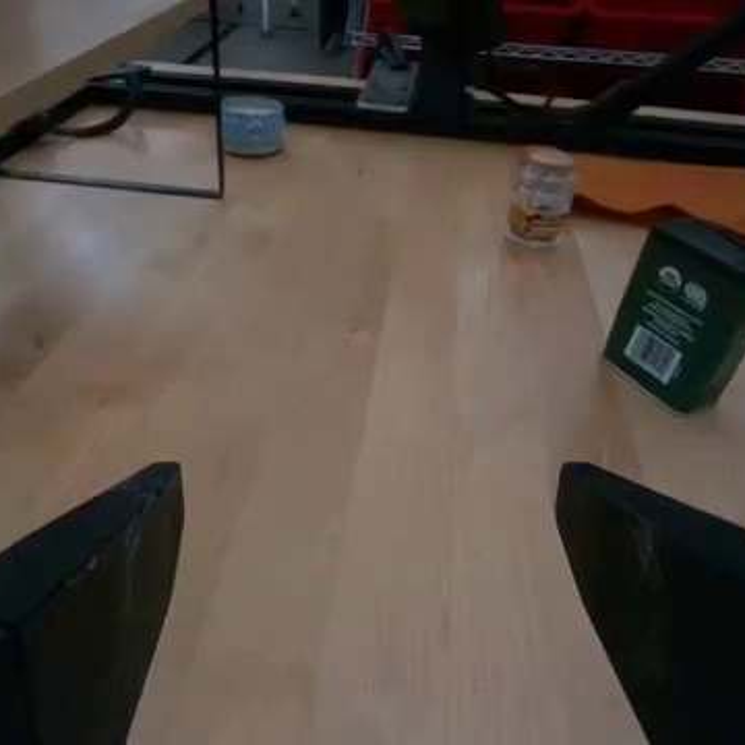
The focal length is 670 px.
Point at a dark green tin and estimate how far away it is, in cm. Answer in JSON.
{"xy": [706, 280], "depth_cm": 31.1}
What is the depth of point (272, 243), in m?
0.478
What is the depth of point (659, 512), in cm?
8.5
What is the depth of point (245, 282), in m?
0.436
